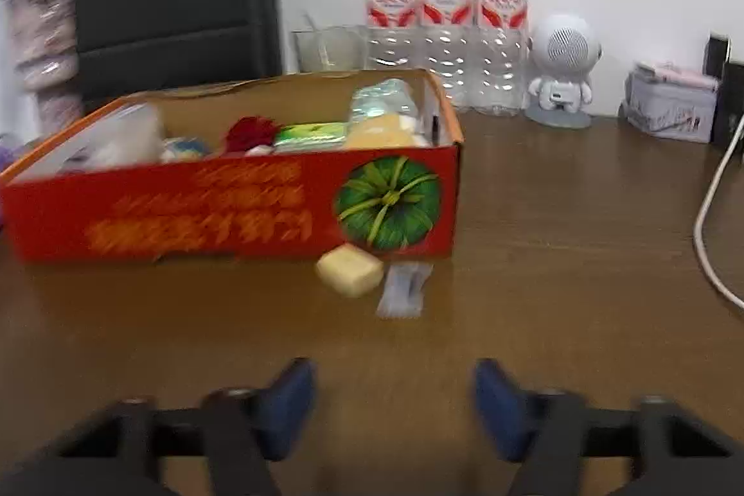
<question>Suppose the lens faces south horizontally: is the red cardboard box at (227,211) more to the east or west of the image centre?</question>
<answer>east</answer>
<question>If this picture were projected onto a screen, which side would the red cardboard box at (227,211) be on for the audience in front: right or left?</question>
<answer>left</answer>
